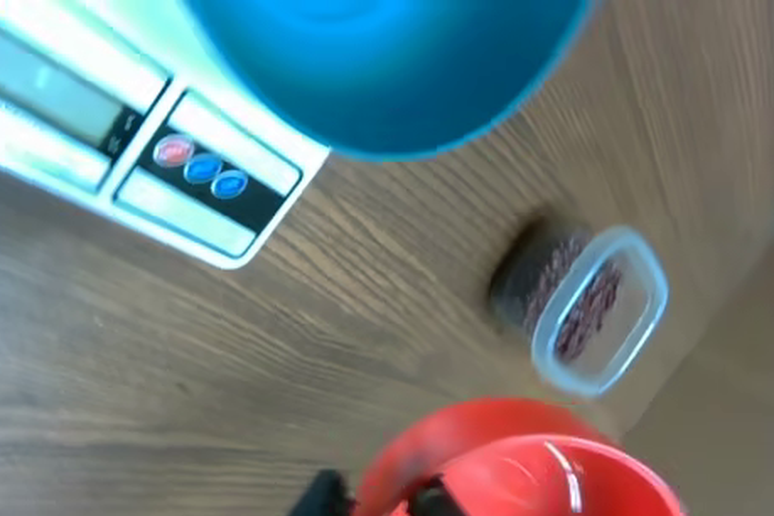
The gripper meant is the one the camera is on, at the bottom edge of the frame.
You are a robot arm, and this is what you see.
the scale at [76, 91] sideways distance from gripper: 11.0 cm left
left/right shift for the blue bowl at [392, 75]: 0.3 cm right
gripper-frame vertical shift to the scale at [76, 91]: 5.5 cm up
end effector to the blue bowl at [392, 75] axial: 17.1 cm
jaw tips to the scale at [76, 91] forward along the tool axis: 13.7 cm
